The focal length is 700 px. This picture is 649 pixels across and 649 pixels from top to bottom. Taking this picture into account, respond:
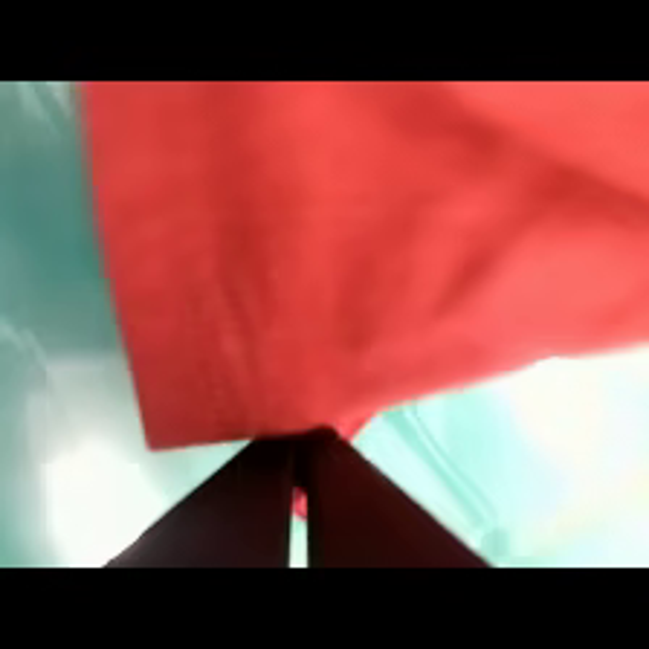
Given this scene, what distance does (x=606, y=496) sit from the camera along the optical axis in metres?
0.266

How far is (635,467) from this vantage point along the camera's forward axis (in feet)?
0.864

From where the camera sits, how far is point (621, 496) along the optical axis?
0.885ft
